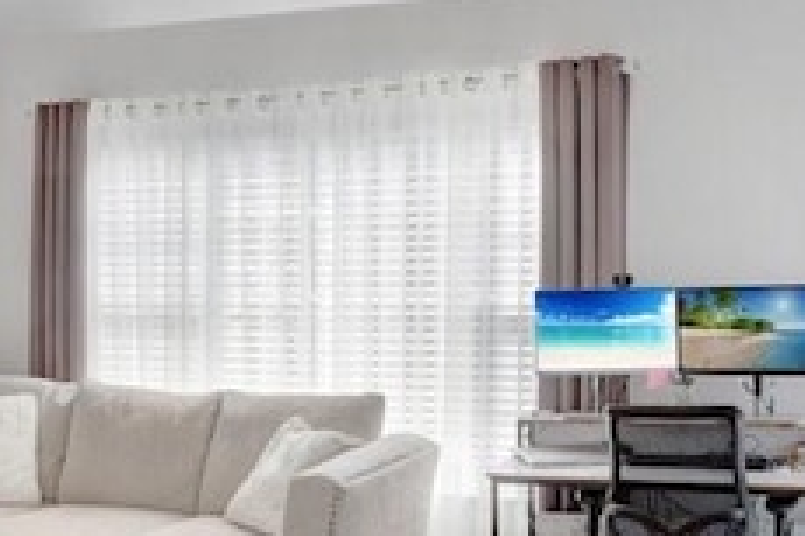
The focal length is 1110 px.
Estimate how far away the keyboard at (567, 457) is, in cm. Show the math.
Endpoints: (514, 458), (608, 458)
Physical size ≈ 30.5 cm
Size in pixels = 608 - 514 = 94 px
Depth = focal length × physical size / size in pixels = 1110 × 30.5 / 94 = 360.2 cm
